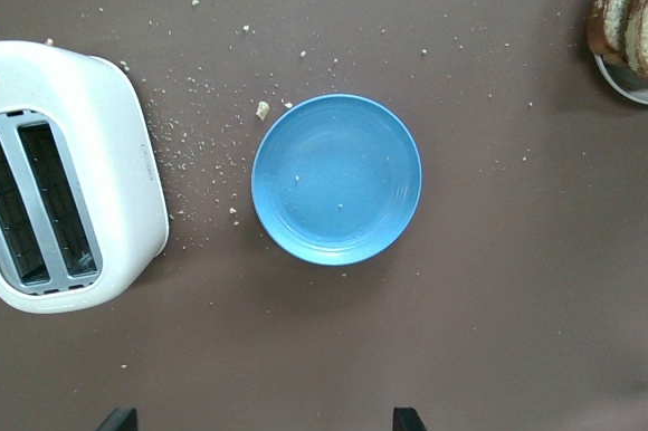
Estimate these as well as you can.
Q: How far is the blue plate at x=336, y=179 from where the fingertips are (inches)? Roughly is fine.
A: The blue plate at x=336, y=179 is 15 inches away.
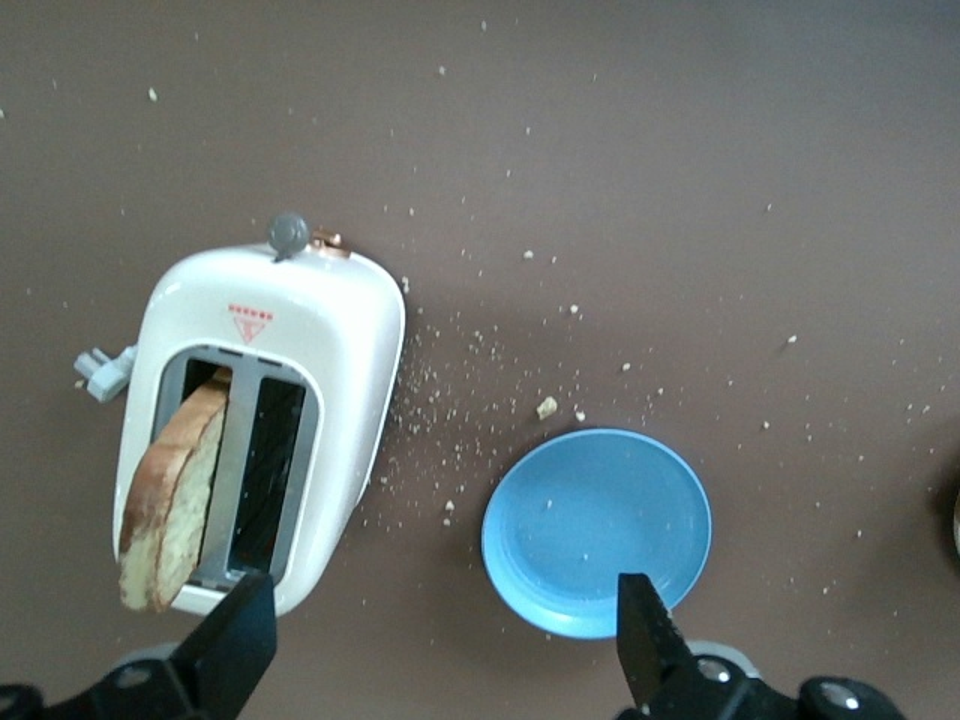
Q: How far is the bread slice at x=165, y=510 from where the fingertips are (inches)? Roughly is fine.
A: The bread slice at x=165, y=510 is 7 inches away.
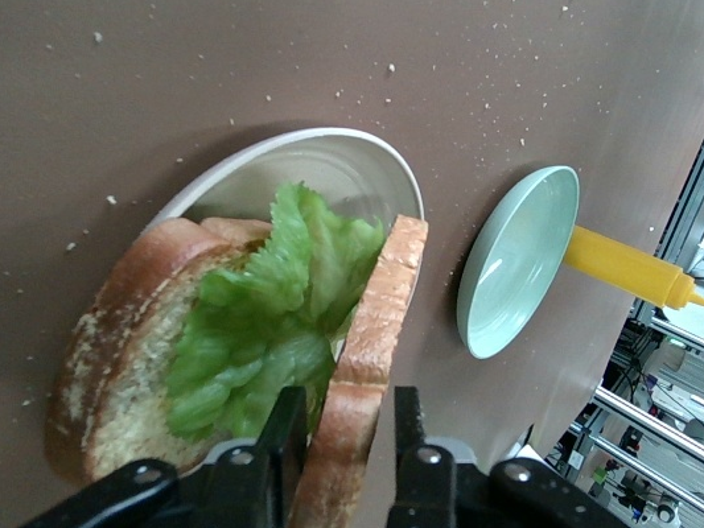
Q: How far is the plate at x=519, y=246 from where the fingertips are (inches)? Roughly is fine.
A: The plate at x=519, y=246 is 15 inches away.
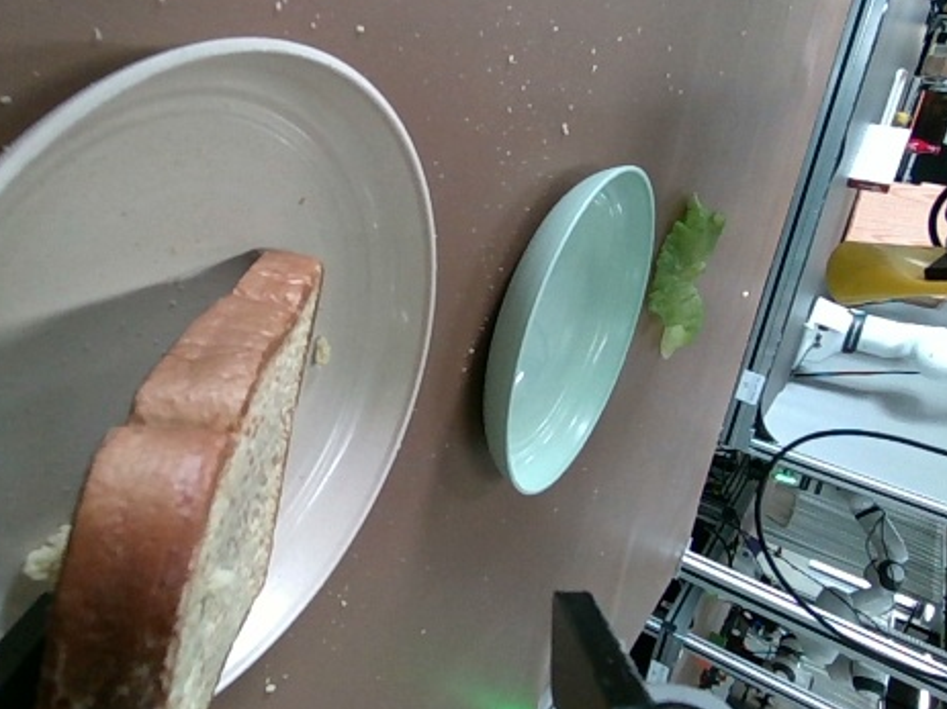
Q: How far is the plate at x=565, y=321 from where the fingertips are (inches)? Roughly is fine.
A: The plate at x=565, y=321 is 14 inches away.
